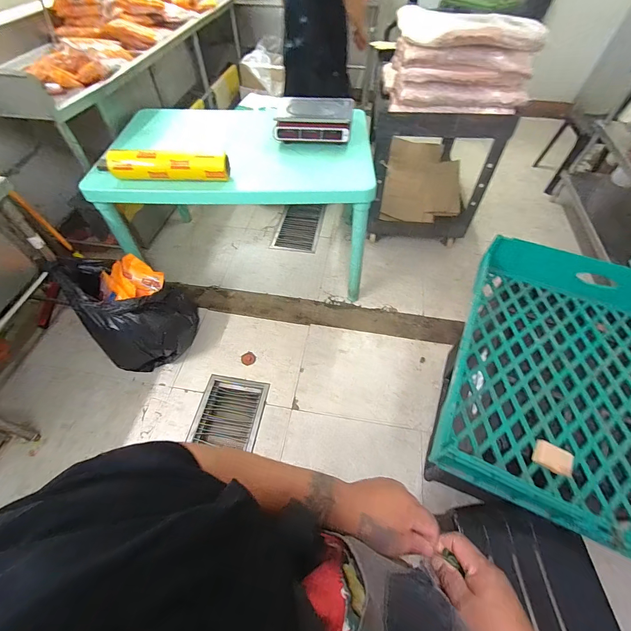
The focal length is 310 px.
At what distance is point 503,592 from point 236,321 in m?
1.546

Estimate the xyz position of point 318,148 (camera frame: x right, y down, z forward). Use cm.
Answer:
(1.6, -78.7, 147.4)

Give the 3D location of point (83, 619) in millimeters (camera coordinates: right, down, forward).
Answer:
(-105, 137, 141)

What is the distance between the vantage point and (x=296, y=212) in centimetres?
229.6

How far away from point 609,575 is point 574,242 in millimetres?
1885

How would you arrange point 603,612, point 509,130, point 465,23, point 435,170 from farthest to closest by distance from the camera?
point 435,170 > point 509,130 > point 465,23 > point 603,612

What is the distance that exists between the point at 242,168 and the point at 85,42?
0.985m

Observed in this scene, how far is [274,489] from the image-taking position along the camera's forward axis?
0.374m

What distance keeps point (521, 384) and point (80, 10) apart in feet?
9.102

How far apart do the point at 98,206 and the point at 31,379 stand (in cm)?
85.7

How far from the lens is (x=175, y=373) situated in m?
1.552

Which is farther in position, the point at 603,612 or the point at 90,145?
the point at 90,145

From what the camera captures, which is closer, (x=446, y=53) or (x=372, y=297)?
(x=446, y=53)

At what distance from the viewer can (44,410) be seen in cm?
139.1

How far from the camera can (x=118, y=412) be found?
1.473 metres

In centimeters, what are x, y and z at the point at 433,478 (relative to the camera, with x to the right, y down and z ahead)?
(46.3, 64.0, 123.2)

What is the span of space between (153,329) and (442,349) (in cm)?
140.5

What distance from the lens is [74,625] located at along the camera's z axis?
5.44 inches

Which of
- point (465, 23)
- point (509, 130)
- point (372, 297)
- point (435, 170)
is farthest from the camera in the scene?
point (435, 170)

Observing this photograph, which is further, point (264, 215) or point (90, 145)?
point (264, 215)

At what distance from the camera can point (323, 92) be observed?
171.0 centimetres

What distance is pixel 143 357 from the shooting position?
1.475 metres

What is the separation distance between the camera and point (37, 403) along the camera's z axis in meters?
1.389
